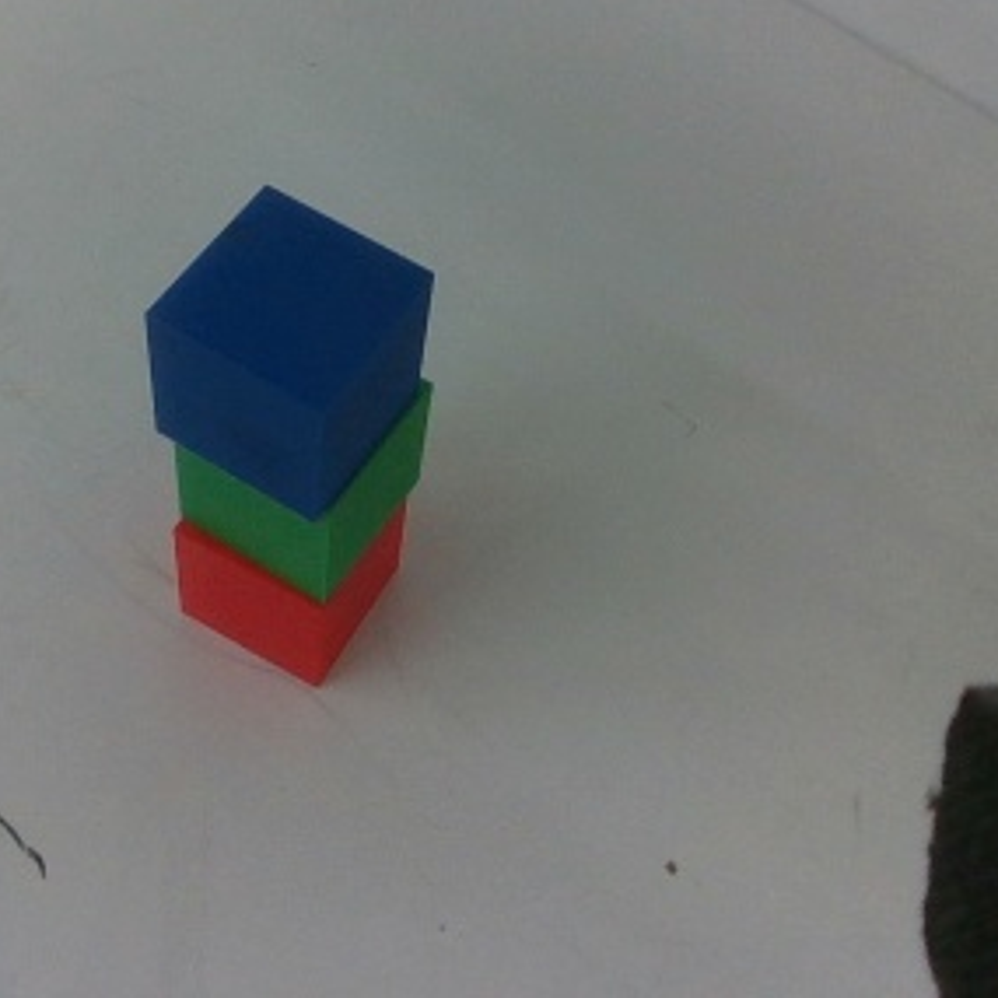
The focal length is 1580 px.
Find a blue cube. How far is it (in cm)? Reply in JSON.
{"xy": [292, 313], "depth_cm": 36.8}
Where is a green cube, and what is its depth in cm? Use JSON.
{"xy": [306, 548], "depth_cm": 41.7}
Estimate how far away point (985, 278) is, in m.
0.592
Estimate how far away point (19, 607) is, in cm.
48.4
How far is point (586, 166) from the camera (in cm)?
61.3
